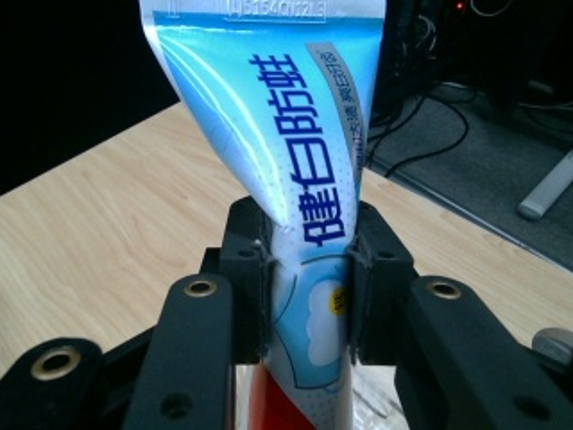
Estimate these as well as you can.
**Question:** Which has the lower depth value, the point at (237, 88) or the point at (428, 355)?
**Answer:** the point at (428, 355)

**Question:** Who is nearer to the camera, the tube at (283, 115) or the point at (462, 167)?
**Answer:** the tube at (283, 115)

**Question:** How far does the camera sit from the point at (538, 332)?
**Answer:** 328 mm

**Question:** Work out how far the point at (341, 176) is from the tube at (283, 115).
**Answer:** 18 mm

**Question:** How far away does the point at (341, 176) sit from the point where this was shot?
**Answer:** 87 mm

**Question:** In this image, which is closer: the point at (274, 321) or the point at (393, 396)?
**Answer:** the point at (274, 321)

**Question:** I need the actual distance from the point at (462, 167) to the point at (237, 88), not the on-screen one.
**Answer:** 1471 mm

